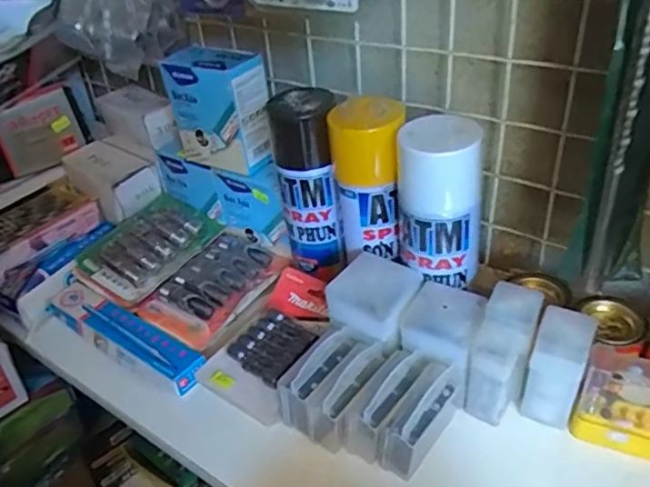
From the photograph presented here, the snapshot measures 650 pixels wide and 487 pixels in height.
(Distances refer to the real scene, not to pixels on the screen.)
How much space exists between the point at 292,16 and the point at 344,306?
0.292 meters

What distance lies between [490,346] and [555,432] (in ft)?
0.337

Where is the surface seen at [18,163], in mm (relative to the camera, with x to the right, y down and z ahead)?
(-369, -96, 698)

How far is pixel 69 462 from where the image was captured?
2.179 ft

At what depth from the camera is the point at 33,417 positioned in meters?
0.608

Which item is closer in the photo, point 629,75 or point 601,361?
point 629,75

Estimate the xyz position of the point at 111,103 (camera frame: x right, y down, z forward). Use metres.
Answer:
(-0.269, -0.177, 0.730)

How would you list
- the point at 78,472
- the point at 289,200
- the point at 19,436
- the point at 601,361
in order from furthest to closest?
the point at 78,472
the point at 19,436
the point at 289,200
the point at 601,361

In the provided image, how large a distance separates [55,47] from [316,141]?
0.380m

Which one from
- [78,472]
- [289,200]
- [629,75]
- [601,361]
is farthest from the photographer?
[78,472]

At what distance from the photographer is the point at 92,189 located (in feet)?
2.178

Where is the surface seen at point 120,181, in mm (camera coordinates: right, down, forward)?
(-230, -70, 654)

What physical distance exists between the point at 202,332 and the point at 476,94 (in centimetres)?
33.6

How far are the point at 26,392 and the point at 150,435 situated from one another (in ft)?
0.604

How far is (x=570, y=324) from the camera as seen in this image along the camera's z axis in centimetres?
41.3

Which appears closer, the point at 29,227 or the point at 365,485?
the point at 365,485

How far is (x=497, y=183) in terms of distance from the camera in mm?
524

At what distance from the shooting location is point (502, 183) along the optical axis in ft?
1.725

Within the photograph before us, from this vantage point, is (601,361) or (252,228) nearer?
(601,361)

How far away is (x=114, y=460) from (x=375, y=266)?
0.475 metres

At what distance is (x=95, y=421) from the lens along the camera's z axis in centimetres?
68.1

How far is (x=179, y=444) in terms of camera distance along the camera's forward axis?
0.494 m

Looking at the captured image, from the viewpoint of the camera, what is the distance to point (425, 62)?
53.6 cm
